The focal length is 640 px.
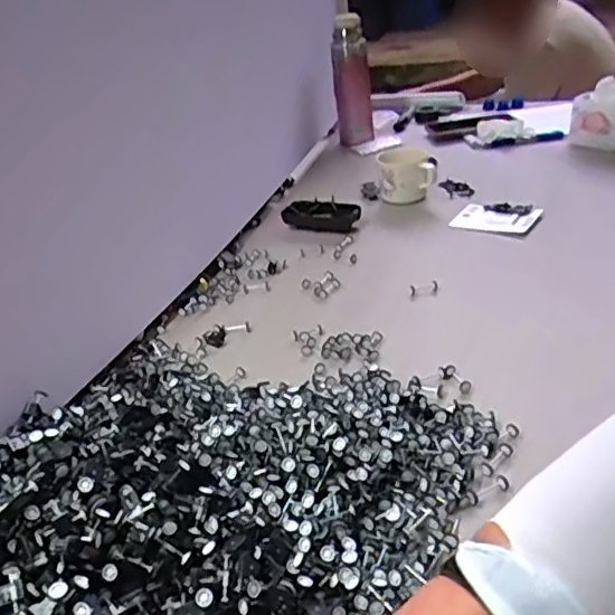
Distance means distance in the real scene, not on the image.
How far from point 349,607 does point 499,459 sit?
170mm

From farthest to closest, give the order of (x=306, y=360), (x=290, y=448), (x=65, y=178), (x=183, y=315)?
(x=65, y=178) > (x=183, y=315) > (x=306, y=360) > (x=290, y=448)

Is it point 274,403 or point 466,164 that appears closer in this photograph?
point 274,403

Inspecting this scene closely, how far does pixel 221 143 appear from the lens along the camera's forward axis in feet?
3.747

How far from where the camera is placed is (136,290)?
52.35 inches

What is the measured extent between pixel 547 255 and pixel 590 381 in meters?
0.156

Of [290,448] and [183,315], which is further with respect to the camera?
[183,315]

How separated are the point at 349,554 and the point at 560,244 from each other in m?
0.559

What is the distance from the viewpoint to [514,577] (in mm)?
258

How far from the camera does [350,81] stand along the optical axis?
3.580ft

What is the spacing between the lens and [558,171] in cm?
101.7

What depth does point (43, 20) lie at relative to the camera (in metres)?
1.093

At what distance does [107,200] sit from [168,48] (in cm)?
32.3

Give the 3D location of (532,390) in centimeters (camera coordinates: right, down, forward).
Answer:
(27.1, 10.0, 77.5)

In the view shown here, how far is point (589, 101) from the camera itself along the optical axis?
3.182ft

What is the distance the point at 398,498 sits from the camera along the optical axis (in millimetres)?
458

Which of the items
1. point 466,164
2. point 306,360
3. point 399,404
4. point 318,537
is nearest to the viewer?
point 318,537

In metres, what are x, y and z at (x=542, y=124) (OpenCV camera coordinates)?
(0.384, -0.298, 1.049)

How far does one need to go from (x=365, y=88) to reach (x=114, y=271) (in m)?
0.618

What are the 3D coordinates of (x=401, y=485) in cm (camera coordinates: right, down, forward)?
(6.8, 12.9, 46.5)

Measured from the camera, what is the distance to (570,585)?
0.252 meters

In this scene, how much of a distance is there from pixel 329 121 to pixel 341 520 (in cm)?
89.5

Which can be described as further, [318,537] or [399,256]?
[399,256]
